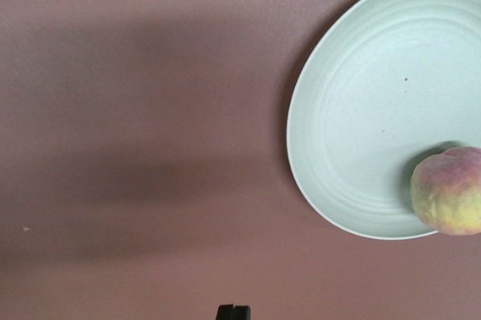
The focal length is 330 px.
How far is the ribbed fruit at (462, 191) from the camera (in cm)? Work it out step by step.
True span ≈ 7.4 cm
Endpoints: (446, 150), (478, 232)
Span in pixels = √((478 - 446)² + (232 - 150)²) = 88 px
Distance = focal length × true span / span in pixels = 330 × 7.4 / 88 = 27.8 cm
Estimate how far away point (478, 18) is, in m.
0.252
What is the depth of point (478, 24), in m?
0.254
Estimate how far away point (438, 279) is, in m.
0.390
